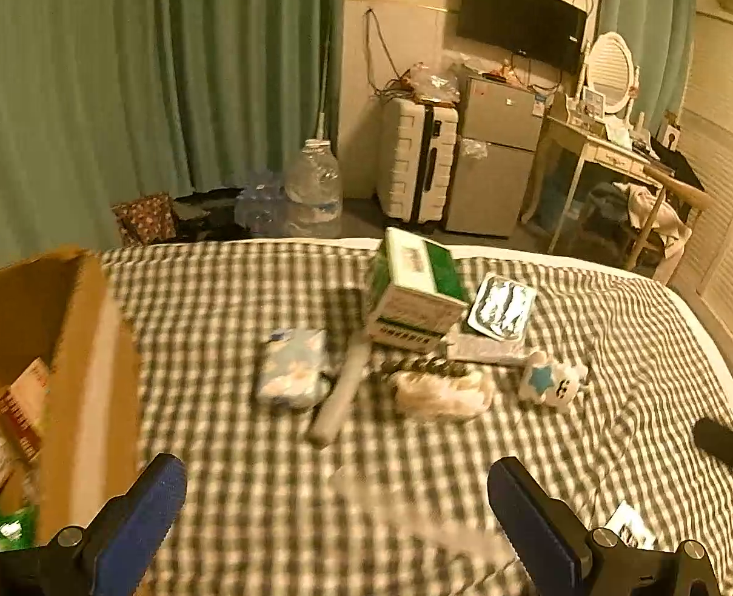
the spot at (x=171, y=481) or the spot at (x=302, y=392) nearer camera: The spot at (x=171, y=481).
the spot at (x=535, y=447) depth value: 0.294 m.
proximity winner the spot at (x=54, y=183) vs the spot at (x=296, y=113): The spot at (x=54, y=183).
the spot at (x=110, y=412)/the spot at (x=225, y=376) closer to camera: The spot at (x=110, y=412).
